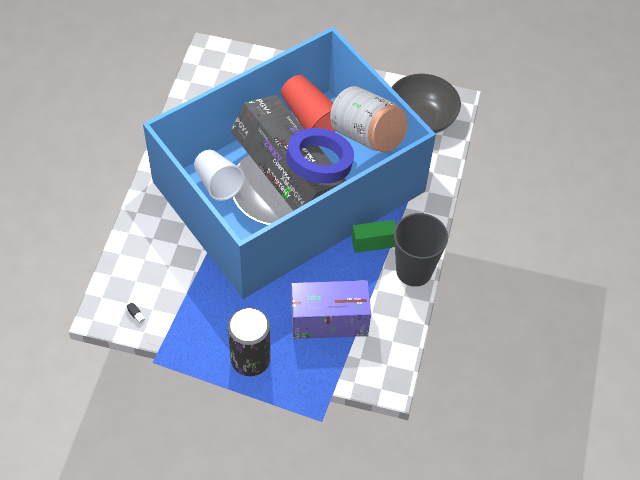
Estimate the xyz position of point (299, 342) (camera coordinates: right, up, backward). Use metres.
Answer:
(-0.034, -0.172, -1.867)

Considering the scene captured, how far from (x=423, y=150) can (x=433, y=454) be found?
0.963 metres

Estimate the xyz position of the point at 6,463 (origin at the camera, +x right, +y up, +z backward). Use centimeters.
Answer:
(-72.5, -51.7, -257.2)

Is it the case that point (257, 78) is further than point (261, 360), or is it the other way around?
point (257, 78)

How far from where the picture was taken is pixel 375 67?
325.4cm

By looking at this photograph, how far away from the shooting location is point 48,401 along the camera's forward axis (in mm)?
2658

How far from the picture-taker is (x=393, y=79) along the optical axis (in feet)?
7.171

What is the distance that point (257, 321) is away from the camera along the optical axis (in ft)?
5.736

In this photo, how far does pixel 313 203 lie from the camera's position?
1814 millimetres

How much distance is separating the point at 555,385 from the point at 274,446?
702 mm

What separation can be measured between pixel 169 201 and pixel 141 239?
0.290ft

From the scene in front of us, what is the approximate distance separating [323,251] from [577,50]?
1.654m

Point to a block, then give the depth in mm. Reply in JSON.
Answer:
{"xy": [373, 236], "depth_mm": 1932}

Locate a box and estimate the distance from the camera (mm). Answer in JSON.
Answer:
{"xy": [330, 309], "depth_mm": 1815}

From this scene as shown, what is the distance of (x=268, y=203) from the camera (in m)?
2.009

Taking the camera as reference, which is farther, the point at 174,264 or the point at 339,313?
the point at 174,264

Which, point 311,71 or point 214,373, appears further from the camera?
point 311,71

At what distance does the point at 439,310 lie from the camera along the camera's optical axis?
9.257 ft

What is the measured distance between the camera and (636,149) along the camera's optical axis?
311.7 cm
